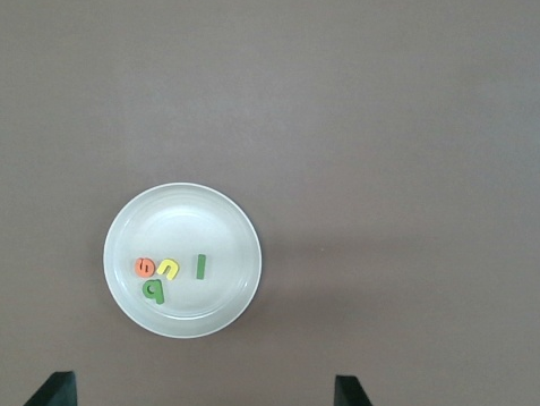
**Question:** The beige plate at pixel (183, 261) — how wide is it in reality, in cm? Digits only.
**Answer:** 19.8

